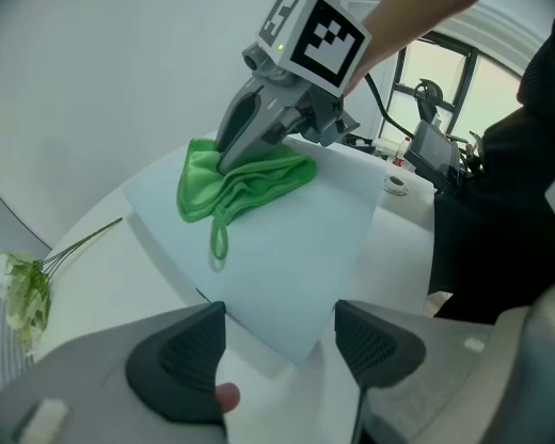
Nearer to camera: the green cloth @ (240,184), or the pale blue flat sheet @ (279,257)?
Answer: the pale blue flat sheet
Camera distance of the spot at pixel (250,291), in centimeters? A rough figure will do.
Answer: 10 cm
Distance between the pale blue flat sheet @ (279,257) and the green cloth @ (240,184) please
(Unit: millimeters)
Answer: 87 mm
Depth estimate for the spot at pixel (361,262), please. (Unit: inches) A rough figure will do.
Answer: 7 in
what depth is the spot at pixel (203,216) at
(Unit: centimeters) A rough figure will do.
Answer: 15 cm
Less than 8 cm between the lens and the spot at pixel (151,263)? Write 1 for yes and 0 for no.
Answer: 0
